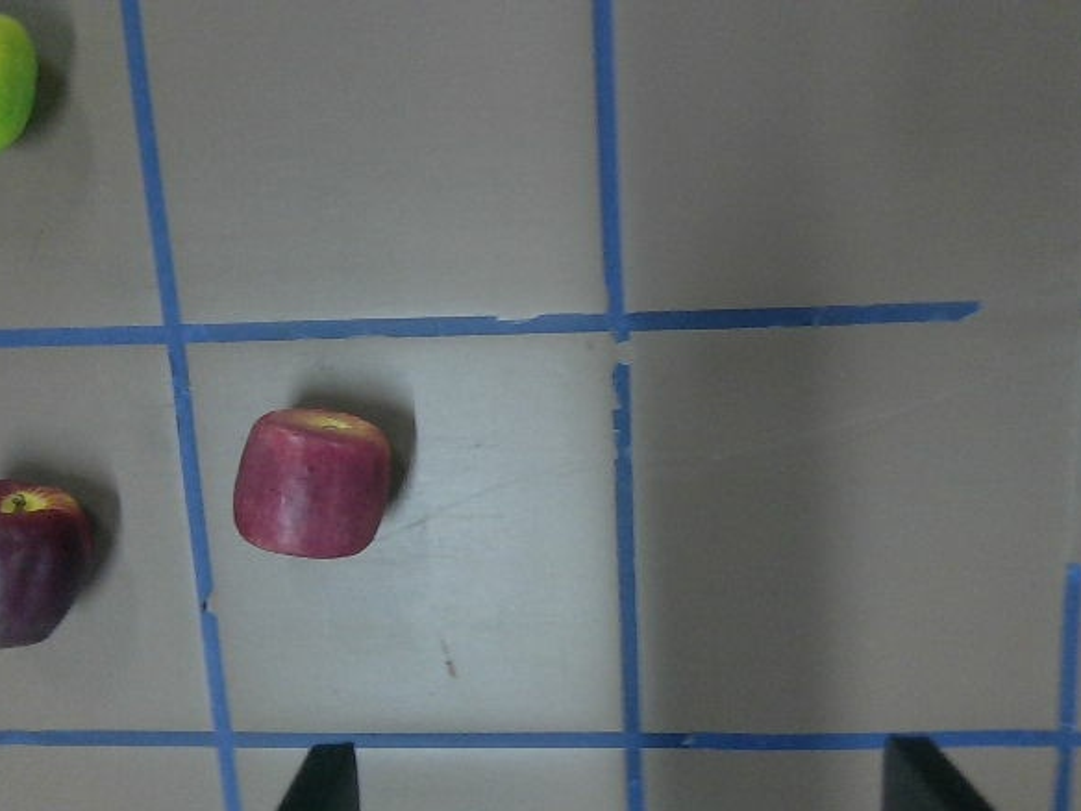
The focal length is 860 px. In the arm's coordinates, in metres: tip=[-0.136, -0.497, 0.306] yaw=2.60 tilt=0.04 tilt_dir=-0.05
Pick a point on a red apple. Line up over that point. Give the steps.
Red apple: at (315, 467)
Where the gripper would land: (596, 478)
Gap right in the image ≈ -0.135 m
Gap up in the image ≈ 0.017 m
Image right, in the arm's axes = (cos(yaw), sin(yaw)) = (cos(2.60), sin(2.60)) = (-0.857, 0.516)
Image up, in the arm's axes = (-sin(yaw), cos(yaw)) = (-0.516, -0.857)
Move = gap right × image right + gap up × image up = -0.135 × (-0.857, 0.516) + 0.017 × (-0.516, -0.857) = (0.107, -0.084) m
Goal = tip + move = (-0.136, -0.497) + (0.107, -0.084) = (-0.029, -0.581) m
Length of the move = √(0.107² + (-0.084)²) = 0.136 m
Lined up to begin with (within 0.02 m)? 0.136 ≥ 0.02, so no
